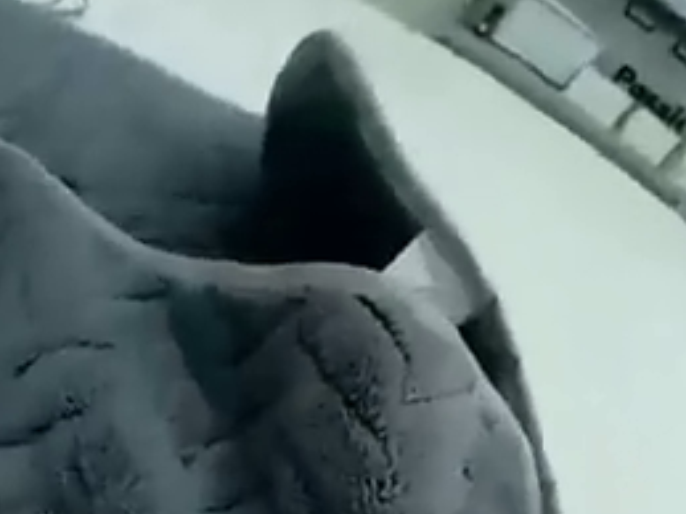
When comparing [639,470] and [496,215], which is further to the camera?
[496,215]

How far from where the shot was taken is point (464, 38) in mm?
1995

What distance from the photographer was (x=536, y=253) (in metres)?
0.336

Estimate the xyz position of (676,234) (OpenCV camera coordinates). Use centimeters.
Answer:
(48.3, -5.0, 72.7)

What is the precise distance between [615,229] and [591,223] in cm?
5.1

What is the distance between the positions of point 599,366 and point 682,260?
0.437 metres

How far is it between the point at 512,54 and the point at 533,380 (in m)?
2.093

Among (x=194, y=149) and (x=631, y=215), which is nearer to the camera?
(x=194, y=149)

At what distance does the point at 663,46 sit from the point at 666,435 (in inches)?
99.76

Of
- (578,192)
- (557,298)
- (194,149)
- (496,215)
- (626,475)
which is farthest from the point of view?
(578,192)

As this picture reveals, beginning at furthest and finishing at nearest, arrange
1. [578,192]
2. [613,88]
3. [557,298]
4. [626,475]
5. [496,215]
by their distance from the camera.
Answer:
[613,88] → [578,192] → [496,215] → [557,298] → [626,475]

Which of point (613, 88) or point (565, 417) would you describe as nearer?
point (565, 417)

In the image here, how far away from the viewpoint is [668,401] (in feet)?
0.843

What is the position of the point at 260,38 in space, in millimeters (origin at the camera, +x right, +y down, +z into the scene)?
(-79, -175, 432)

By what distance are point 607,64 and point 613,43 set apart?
0.107m

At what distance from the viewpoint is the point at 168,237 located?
0.591 feet

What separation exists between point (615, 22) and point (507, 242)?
2.400m

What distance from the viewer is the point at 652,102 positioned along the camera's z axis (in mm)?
2274

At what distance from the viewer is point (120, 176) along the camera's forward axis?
193 mm

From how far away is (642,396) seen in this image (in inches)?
9.81

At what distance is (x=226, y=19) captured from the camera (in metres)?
0.436

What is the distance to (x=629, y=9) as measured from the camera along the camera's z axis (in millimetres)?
2152

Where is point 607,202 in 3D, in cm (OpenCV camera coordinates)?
(29.8, -7.1, 59.8)
